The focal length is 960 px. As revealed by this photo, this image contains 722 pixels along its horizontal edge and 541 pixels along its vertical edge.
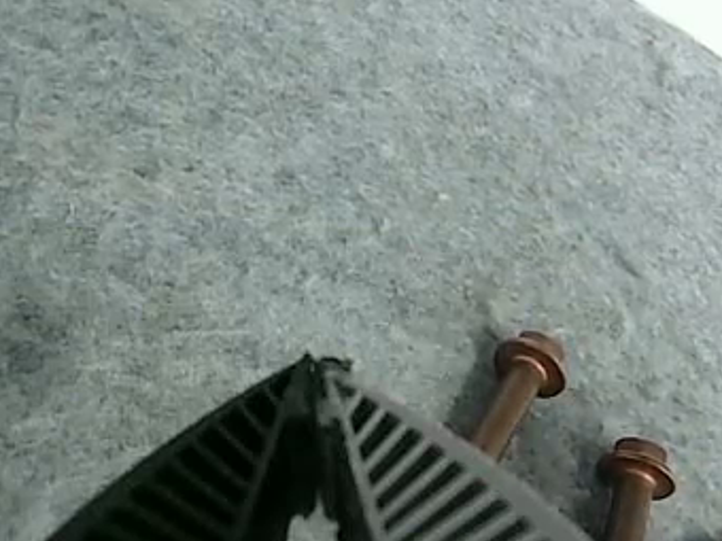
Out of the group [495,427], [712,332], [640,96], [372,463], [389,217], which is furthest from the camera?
[640,96]

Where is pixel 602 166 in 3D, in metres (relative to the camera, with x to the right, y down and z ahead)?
(0.088, -0.038, 0.349)

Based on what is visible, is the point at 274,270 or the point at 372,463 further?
the point at 274,270

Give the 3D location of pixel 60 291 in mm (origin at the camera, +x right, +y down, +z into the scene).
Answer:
(-67, 5, 213)

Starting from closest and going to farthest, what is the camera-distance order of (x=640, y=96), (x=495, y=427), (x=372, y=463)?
(x=372, y=463), (x=495, y=427), (x=640, y=96)

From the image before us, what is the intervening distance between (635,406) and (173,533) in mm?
212

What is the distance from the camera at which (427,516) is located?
9.9 centimetres

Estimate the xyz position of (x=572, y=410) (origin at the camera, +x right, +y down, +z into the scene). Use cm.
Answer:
(5.9, 3.9, 27.0)

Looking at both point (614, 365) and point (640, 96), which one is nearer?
point (614, 365)

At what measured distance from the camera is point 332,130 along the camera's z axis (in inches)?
11.31

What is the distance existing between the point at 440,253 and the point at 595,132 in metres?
0.112

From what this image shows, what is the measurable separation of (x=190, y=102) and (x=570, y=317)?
130 mm

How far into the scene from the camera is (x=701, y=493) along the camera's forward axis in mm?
278

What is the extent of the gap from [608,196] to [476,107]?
2.25 inches

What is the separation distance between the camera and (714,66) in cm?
44.1

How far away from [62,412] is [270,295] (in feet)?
0.204

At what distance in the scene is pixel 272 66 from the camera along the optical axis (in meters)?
0.291

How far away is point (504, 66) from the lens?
353 mm

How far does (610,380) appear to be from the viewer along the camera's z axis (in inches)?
11.23

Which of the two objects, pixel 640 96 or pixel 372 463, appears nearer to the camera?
pixel 372 463

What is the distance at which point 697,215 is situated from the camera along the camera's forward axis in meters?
0.362

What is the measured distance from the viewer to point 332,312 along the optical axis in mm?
247

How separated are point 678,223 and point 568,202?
0.053 metres
